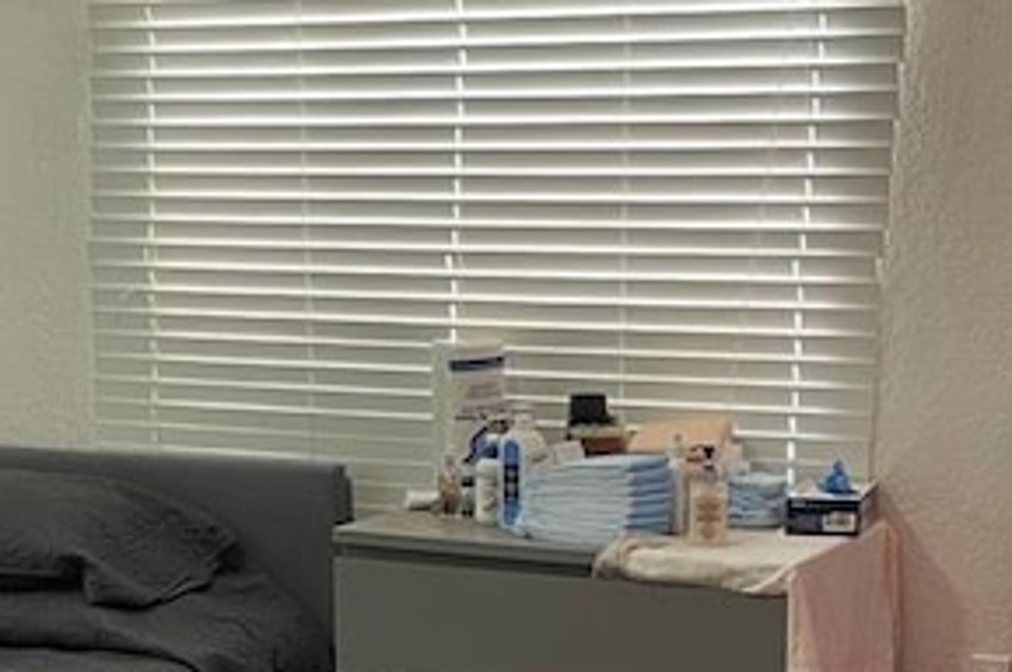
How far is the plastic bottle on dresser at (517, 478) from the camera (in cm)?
338.7
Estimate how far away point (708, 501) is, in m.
3.244
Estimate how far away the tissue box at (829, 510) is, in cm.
326.2
